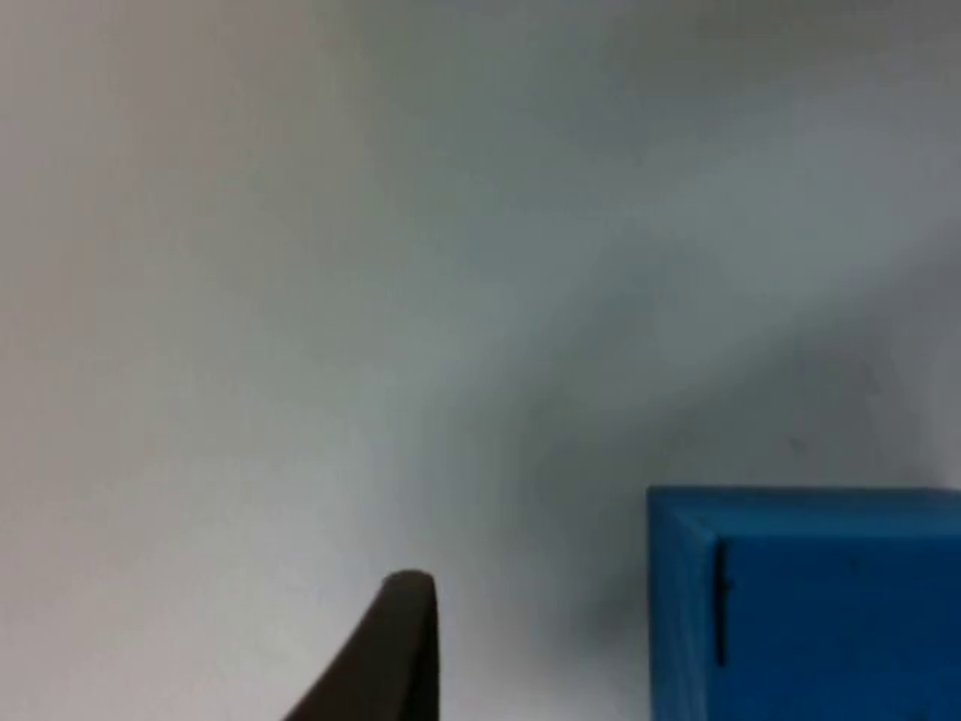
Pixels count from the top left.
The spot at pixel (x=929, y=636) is 0.053 metres above the work surface.
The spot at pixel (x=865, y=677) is 0.053 metres above the work surface.
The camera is 0.157 metres above the work surface.
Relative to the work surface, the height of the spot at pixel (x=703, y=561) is 0.052 metres.
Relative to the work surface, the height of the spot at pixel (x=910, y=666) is 0.053 metres.
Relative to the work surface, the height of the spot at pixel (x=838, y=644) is 0.053 metres.
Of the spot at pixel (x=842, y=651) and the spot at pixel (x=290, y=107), the spot at pixel (x=842, y=651) is higher.
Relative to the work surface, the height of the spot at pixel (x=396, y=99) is 0.000 metres.
